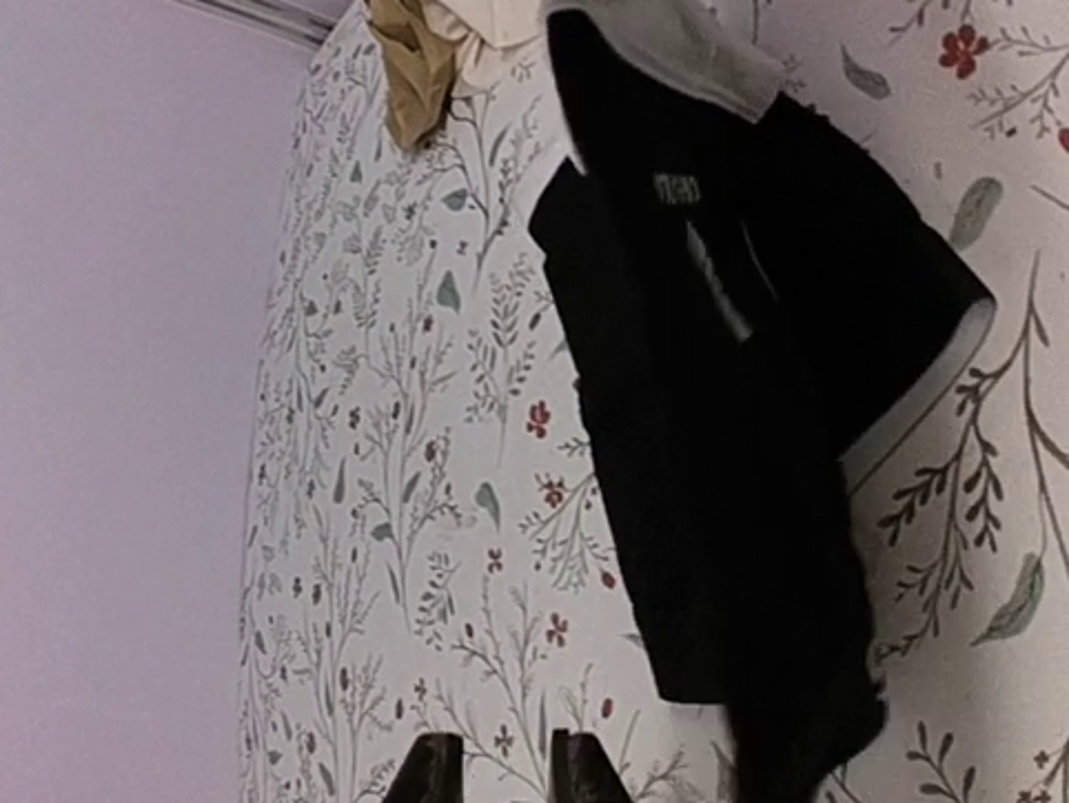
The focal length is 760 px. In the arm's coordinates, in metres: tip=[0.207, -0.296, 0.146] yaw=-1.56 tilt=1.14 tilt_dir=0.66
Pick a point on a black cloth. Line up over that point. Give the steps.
Black cloth: at (828, 280)
Spot straight below the gripper: (922, 681)
Offset right in the image ≈ -0.010 m
Offset up in the image ≈ 0.122 m
Image right, in the arm's axes = (cos(yaw), sin(yaw)) = (cos(-1.56), sin(-1.56)) = (0.011, -1.000)
Image up, in the arm's axes = (-sin(yaw), cos(yaw)) = (1.000, 0.011)
Move = offset right × image right + offset up × image up = -0.010 × (0.011, -1.000) + 0.122 × (1.000, 0.011) = (0.122, 0.011) m
Target = tip + move = (0.207, -0.296) + (0.122, 0.011) = (0.329, -0.285) m
Length of the move = √(0.122² + 0.011²) = 0.122 m
Lined up before the move (within 0.02 m)? 0.122 ≥ 0.02, so no
